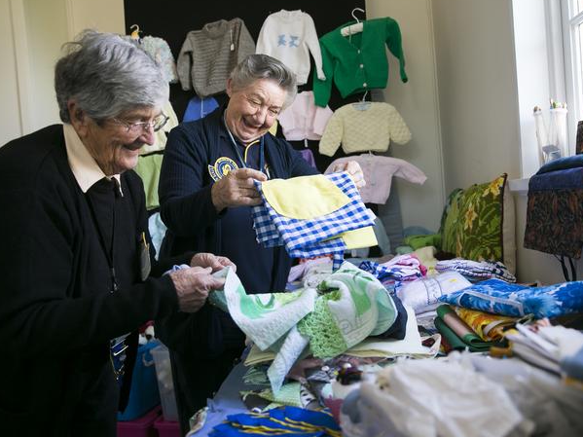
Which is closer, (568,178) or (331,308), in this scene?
(331,308)

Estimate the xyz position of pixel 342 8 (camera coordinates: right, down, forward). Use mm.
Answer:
(385, -1600, 3855)

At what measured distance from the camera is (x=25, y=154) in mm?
1088

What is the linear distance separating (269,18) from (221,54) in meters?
0.45

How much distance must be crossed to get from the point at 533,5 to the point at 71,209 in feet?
7.45

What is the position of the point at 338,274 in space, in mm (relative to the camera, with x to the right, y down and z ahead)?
(128, 155, 1379)

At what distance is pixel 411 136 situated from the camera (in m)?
3.87

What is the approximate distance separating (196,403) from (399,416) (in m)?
1.14

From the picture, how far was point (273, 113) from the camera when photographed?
5.85ft

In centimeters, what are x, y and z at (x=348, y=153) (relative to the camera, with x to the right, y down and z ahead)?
(43, -48, 375)

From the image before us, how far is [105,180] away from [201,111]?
2793 mm

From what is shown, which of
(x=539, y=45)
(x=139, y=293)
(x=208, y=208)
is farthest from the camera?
(x=539, y=45)

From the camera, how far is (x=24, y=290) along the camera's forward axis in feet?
3.22

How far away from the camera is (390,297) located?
4.17 feet

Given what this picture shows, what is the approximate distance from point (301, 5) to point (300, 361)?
3326 millimetres

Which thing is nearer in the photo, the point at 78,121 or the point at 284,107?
the point at 78,121

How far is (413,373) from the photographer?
0.65 metres

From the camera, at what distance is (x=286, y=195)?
56.8 inches

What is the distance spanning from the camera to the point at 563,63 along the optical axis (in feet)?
7.68

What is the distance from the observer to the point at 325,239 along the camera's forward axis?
4.69 feet

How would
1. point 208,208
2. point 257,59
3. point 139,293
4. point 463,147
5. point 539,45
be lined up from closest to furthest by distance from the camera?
1. point 139,293
2. point 208,208
3. point 257,59
4. point 539,45
5. point 463,147

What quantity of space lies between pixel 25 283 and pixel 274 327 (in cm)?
55

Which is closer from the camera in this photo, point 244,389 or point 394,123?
point 244,389
